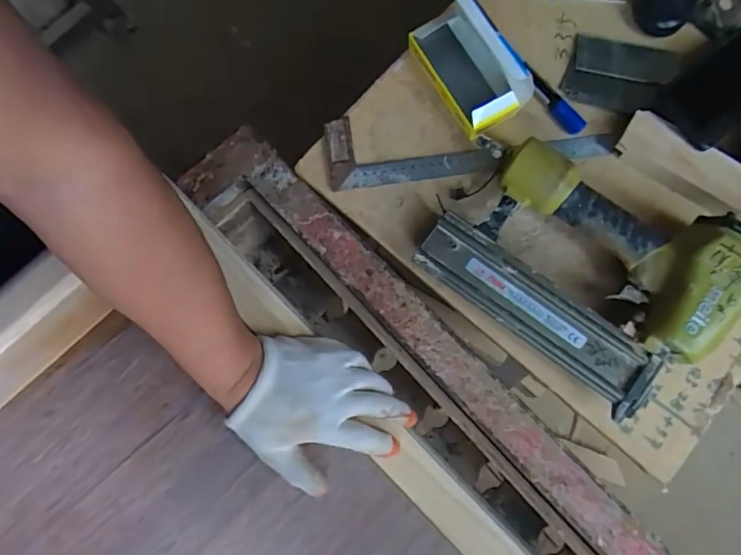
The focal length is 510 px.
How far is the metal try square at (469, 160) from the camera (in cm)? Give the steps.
Edge pixels: (327, 171), (618, 136)
Physical span: about 30.8 cm
Apparent span = sqrt((618 - 327)^2 + (171 - 136)^2) = 293 px
Depth = focal length * physical span / apparent span = 510 * 30.8 / 293 = 53.6 cm
